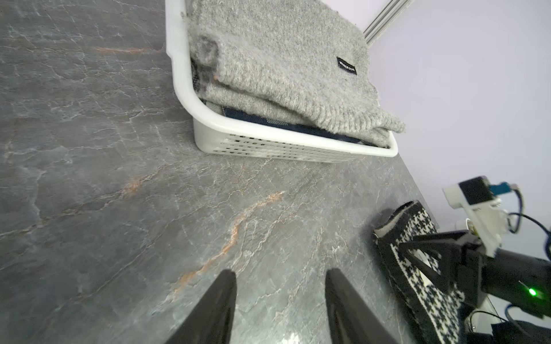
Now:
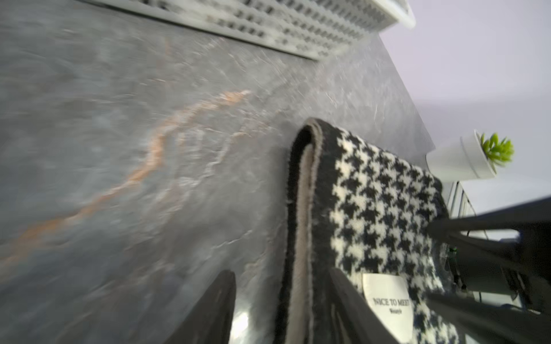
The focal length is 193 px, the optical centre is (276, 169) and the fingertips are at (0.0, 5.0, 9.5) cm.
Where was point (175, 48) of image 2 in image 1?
[247, 169]
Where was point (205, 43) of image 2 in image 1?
[262, 163]
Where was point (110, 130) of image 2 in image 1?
[215, 222]
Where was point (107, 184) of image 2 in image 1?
[213, 253]
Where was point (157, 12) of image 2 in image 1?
[241, 154]
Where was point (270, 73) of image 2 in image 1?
[298, 176]
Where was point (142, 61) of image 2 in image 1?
[231, 180]
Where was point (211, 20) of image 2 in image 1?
[268, 155]
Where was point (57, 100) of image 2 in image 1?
[197, 207]
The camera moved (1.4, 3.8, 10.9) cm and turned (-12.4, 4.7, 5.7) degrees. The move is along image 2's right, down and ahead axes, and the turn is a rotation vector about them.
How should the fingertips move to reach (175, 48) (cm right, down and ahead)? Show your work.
In image 1: (247, 169)
Lens distortion: small, but non-square pixels can throw off triangulation
Depth by eye ≈ 15.5 cm
Right of the camera ≈ -8.1 cm
Down from the camera ≈ -9.2 cm
Offset = (right, down, depth) - fingertips = (-8.1, -9.2, 15.5) - (0.0, 5.0, 9.5) = (-8.1, -14.2, 6.0) cm
Between the fingers? no
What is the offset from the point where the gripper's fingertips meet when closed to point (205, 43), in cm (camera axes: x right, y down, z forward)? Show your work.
In image 1: (262, 163)
Lens distortion: small, but non-square pixels can throw off triangulation
Depth by eye ≈ 17.3 cm
Right of the camera ≈ -6.4 cm
Down from the camera ≈ -10.6 cm
Offset = (right, down, depth) - fingertips = (-6.4, -10.6, 17.3) - (0.0, 5.0, 9.5) = (-6.4, -15.6, 7.8) cm
Between the fingers? no
